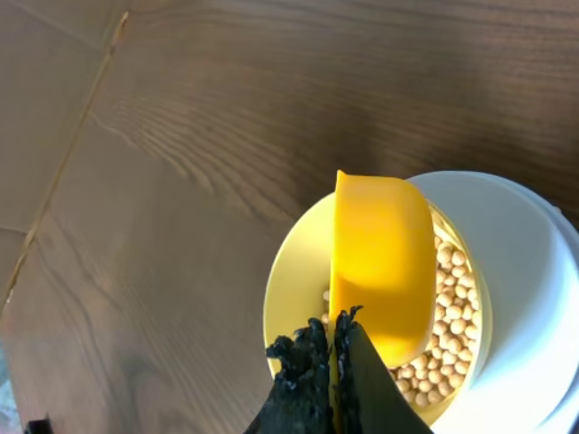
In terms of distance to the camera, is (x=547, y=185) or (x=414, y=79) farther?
(x=414, y=79)

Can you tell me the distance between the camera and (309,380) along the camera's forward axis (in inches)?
2.88

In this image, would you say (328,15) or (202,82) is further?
(202,82)

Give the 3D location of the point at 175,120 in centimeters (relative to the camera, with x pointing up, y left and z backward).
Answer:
(12.6, 14.7, -54.5)

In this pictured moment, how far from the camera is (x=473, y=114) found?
0.258 metres

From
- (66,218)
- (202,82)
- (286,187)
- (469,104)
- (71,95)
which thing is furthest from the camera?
(71,95)

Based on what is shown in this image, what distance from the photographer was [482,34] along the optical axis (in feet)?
0.877

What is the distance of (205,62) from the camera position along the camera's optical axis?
53.1 cm

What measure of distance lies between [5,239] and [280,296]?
0.787 metres

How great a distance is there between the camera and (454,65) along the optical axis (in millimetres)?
277

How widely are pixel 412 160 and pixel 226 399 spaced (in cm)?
24.8

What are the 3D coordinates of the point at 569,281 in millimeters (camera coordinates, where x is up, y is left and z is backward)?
(-28, -120, -167)

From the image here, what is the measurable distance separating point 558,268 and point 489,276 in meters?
0.029

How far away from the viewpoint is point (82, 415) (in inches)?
20.31

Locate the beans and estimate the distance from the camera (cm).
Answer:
(450, 334), 19.0 cm

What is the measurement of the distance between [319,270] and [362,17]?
0.777 feet

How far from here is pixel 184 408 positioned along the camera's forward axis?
388 mm

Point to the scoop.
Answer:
(380, 271)

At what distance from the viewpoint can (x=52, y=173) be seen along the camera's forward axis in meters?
0.819
